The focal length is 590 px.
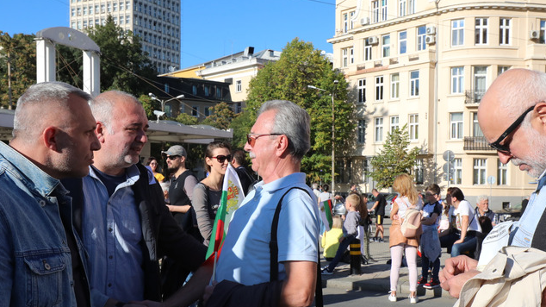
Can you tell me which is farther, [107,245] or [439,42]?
[439,42]

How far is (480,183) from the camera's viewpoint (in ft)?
142

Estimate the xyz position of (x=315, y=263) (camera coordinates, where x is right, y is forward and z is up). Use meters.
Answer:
(0.18, 2.45, -0.46)

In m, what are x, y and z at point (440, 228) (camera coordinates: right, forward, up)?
(3.56, 12.36, -1.60)

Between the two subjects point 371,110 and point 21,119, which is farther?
point 371,110

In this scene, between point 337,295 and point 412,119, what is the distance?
39.2 metres

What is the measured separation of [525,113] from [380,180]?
146ft

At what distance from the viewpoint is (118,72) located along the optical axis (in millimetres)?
49003

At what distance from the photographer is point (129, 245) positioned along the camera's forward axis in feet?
9.97

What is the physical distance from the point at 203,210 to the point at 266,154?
382 cm

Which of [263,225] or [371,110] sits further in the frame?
[371,110]

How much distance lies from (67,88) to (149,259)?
1.19 m

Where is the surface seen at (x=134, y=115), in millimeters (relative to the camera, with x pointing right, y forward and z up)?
(-738, 3144, 199)

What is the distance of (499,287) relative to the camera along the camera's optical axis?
5.80ft

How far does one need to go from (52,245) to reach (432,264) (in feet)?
32.0

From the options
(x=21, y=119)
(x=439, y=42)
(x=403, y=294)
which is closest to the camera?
(x=21, y=119)

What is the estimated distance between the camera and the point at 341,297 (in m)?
9.41

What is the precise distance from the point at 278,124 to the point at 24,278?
4.42ft

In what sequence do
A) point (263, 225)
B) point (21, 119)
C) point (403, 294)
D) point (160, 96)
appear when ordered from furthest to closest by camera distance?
point (160, 96), point (403, 294), point (263, 225), point (21, 119)

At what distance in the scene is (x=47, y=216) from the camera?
2.02 m

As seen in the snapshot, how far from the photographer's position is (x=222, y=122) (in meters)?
59.2

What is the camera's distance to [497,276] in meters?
1.74

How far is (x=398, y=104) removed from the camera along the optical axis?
48.1m
